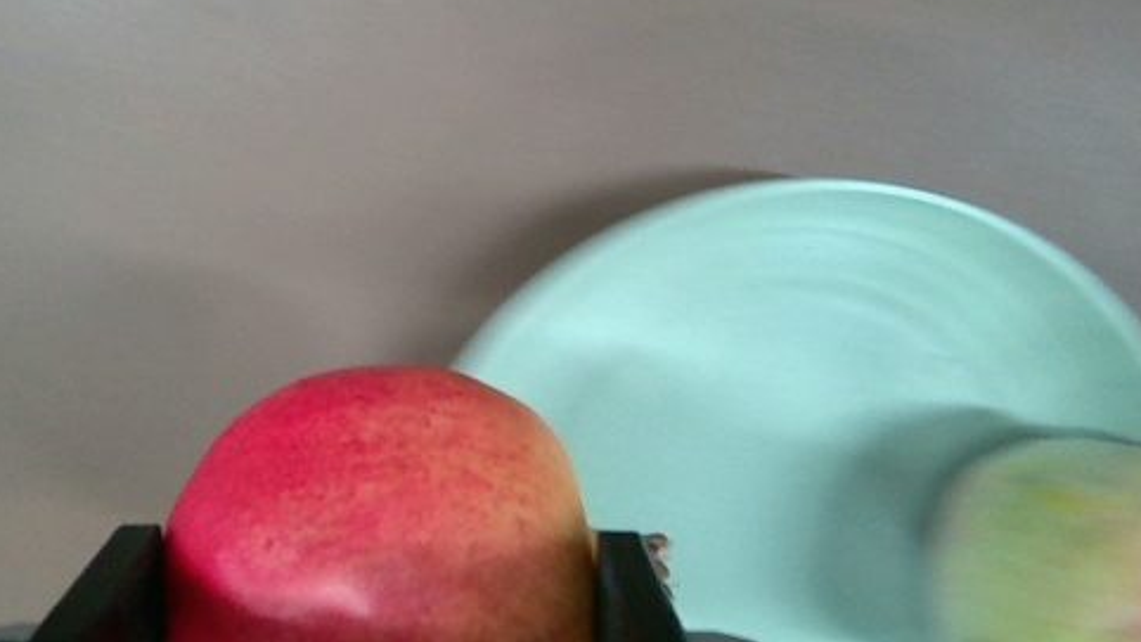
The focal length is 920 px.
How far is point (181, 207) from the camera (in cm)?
27.3
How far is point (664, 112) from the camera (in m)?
0.266
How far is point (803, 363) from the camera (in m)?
0.273
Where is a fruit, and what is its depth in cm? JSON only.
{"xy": [379, 541], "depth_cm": 13.0}
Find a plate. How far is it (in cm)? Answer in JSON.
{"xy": [763, 368], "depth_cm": 27.3}
